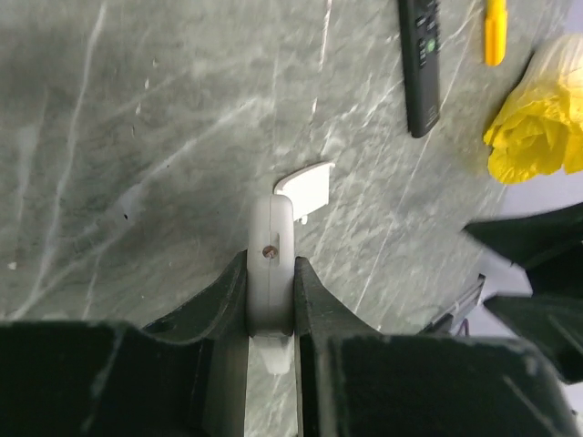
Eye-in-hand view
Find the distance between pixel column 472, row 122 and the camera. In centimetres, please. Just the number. 41.9
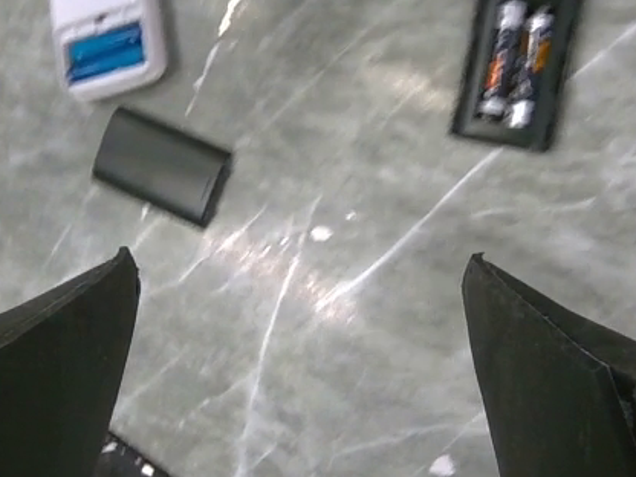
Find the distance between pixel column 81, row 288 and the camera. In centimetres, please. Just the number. 12.1
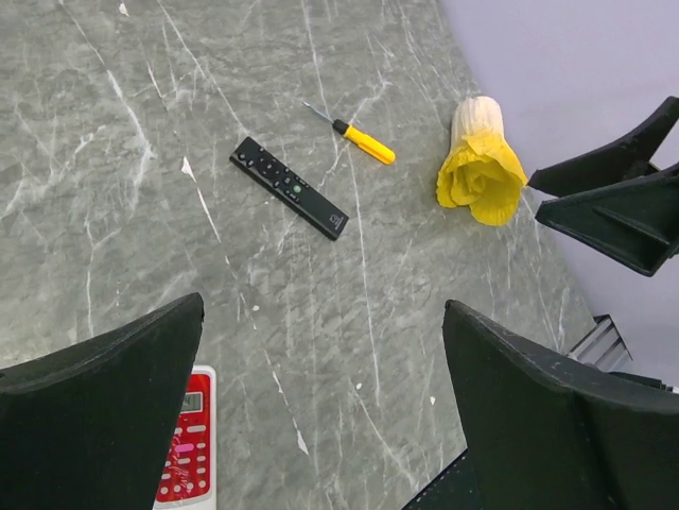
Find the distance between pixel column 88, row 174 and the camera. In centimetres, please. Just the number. 37.8
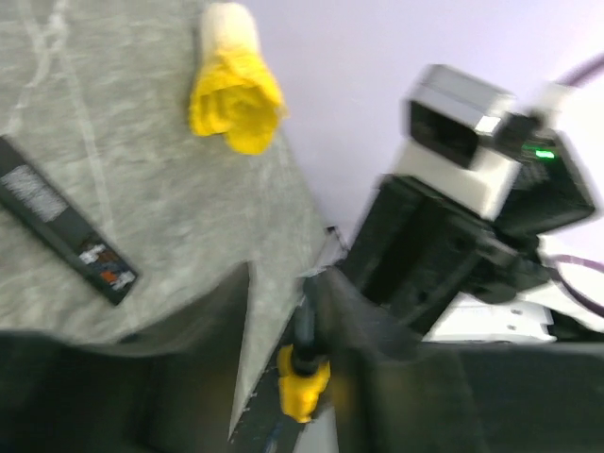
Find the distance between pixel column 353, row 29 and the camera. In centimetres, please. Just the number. 62.3
